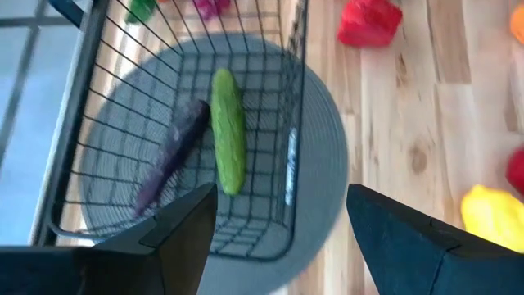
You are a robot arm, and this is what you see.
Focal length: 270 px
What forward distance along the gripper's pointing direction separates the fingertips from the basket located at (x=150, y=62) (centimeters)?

approximately 32.5cm

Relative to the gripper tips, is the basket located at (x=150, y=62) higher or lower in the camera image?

higher

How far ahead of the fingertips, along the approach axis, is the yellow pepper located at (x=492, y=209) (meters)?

approximately 0.123m

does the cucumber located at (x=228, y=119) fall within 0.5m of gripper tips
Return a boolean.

true

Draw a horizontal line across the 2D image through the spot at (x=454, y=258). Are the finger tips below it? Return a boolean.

false

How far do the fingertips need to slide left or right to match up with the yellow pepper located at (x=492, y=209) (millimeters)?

211mm to the right

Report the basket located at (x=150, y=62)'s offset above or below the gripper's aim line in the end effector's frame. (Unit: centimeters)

4.3cm up

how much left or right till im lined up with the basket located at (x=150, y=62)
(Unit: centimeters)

18.4cm to the left

